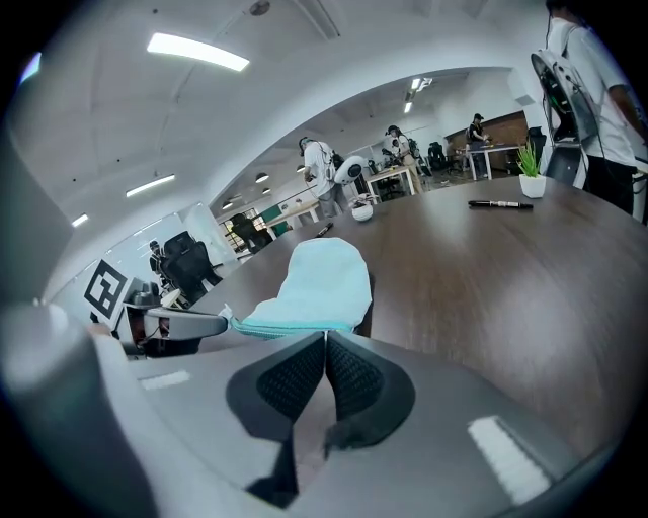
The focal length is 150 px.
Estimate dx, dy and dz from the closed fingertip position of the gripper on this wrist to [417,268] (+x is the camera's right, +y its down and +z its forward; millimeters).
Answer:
(126, -37, 78)

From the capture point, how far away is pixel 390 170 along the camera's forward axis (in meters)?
2.403

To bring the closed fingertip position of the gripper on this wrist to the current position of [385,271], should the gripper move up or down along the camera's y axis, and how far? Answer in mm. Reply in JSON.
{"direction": "up", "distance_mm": 32}

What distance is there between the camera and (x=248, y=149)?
2.647 m

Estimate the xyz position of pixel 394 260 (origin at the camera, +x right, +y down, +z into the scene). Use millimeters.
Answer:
(102, 6, 221)

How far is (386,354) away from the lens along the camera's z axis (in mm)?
67

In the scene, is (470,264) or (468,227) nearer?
(470,264)

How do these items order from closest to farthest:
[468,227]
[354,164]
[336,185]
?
[468,227] → [354,164] → [336,185]

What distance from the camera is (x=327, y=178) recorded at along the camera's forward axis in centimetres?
179.7

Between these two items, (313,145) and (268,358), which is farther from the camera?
(313,145)

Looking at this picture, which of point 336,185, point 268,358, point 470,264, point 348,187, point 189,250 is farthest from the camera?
point 348,187

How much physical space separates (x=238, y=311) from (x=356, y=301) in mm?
250

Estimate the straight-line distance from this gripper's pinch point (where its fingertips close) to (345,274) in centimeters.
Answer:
10.0

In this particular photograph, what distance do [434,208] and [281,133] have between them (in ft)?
10.255

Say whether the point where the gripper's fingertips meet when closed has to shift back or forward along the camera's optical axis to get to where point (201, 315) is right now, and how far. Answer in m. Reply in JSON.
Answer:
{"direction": "forward", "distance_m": 0.046}

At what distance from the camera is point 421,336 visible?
4.34 inches

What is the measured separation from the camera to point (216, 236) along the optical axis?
409.9 cm

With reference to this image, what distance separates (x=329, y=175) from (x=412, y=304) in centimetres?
193.6

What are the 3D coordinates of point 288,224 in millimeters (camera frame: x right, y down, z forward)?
(-846, -703, 3214)

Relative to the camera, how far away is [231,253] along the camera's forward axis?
14.213 feet

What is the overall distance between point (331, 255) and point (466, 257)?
0.180 metres

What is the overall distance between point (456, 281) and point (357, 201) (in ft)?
1.112

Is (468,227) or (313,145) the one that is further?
(313,145)

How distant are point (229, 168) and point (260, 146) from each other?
1.164 metres

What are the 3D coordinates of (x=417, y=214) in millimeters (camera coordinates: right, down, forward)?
(216, -99, 329)

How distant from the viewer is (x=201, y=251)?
138.0 cm

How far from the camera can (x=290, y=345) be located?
7.8cm
